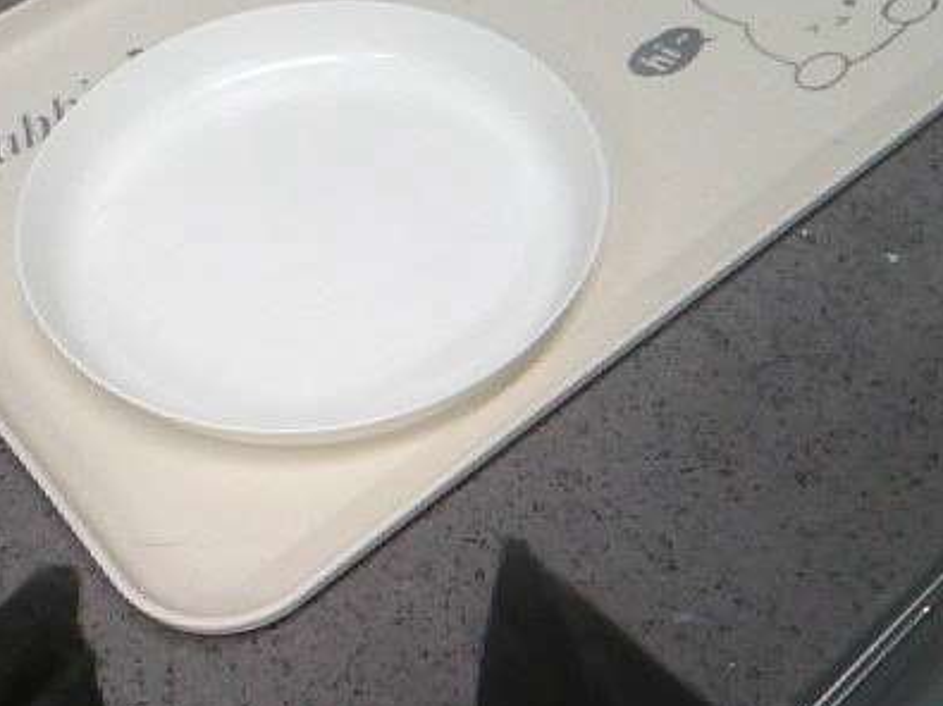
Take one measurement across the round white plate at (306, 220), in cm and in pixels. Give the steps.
Real size ~ 18.0 cm
Edge pixels: (20, 221), (602, 221)
Apparent size = 602 - 20 = 582 px
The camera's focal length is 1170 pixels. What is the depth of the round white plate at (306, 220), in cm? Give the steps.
Depth = focal length * real size / apparent size = 1170 * 18.0 / 582 = 36.2 cm
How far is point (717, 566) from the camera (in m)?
0.293
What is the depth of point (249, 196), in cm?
38.6
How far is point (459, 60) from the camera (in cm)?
40.2
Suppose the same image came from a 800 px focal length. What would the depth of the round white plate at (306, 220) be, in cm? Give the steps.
Depth = focal length * real size / apparent size = 800 * 18.0 / 582 = 24.7 cm
